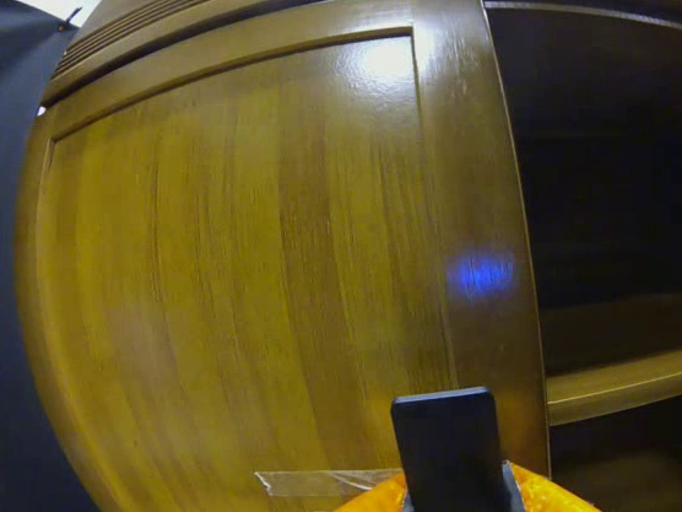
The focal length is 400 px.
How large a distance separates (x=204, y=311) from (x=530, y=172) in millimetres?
406

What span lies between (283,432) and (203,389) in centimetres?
3.9

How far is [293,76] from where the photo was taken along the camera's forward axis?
142 millimetres

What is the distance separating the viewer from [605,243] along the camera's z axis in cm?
38.9

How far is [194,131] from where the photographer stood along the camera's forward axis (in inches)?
5.93

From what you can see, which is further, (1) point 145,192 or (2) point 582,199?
(2) point 582,199

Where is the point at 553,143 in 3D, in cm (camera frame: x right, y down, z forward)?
(24.1, -16.2, 40.2)

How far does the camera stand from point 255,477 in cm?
14.2

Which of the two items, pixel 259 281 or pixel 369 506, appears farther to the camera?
pixel 259 281

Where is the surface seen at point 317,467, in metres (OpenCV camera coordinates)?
(-0.016, 0.092, 0.136)

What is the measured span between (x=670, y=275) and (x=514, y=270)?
1.290ft

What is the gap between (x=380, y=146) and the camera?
0.437 ft

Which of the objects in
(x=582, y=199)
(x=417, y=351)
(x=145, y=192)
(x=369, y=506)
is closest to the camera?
(x=369, y=506)

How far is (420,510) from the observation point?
3.89 inches

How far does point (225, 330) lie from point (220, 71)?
0.396 ft

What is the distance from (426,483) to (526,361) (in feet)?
0.189

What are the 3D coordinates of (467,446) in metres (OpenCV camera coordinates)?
(0.034, 0.063, 0.098)

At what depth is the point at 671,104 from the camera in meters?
0.236

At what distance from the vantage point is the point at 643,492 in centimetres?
27.3

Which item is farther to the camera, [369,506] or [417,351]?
[417,351]

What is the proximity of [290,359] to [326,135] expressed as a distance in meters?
0.091

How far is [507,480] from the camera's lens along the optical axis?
0.098 meters

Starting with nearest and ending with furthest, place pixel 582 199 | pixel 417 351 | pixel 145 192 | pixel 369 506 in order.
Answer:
pixel 369 506 → pixel 417 351 → pixel 145 192 → pixel 582 199
